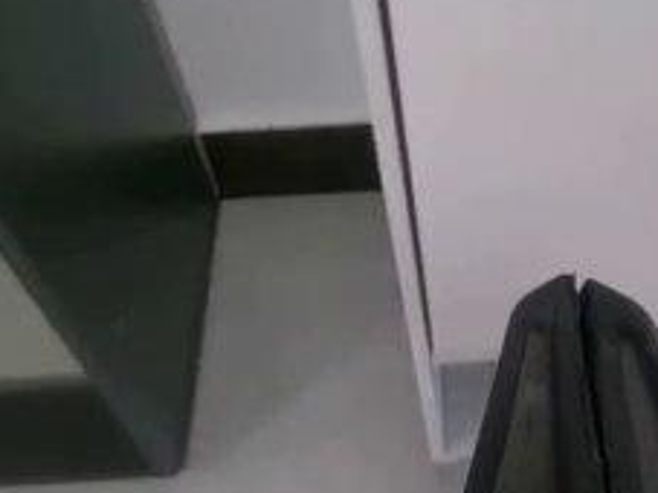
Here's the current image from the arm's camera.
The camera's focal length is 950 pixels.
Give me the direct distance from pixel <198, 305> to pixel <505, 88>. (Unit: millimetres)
403 mm
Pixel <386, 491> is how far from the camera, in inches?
25.6 in
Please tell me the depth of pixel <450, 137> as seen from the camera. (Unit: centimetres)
41.2 cm
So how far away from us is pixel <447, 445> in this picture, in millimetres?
643 mm
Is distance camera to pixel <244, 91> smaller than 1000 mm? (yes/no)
Yes
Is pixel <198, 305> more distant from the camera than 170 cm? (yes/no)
No
